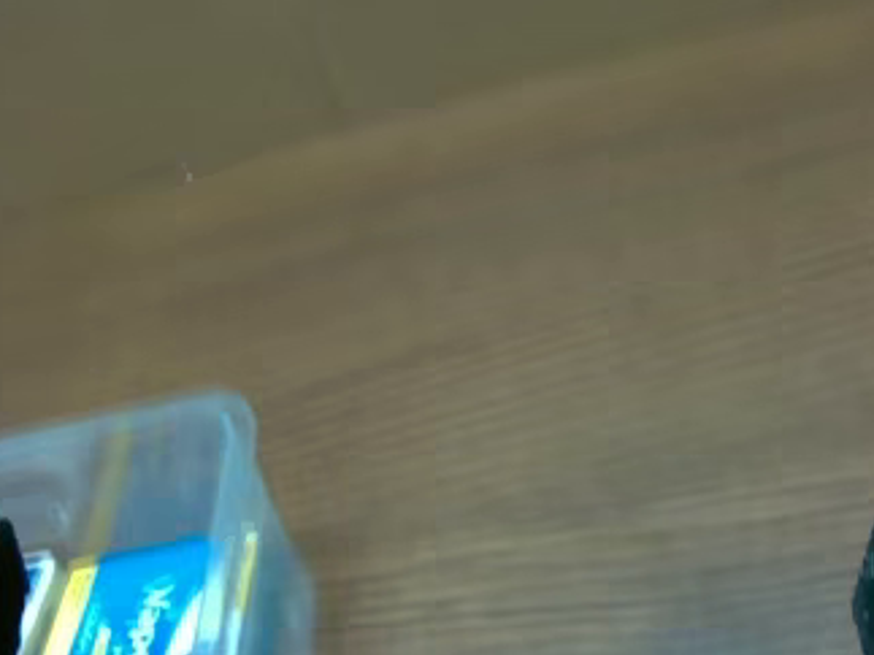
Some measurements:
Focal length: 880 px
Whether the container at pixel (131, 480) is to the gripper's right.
no
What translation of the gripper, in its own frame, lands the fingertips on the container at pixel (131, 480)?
112 millimeters left, 145 millimeters down, 189 millimeters forward
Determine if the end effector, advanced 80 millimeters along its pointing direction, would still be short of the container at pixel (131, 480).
yes
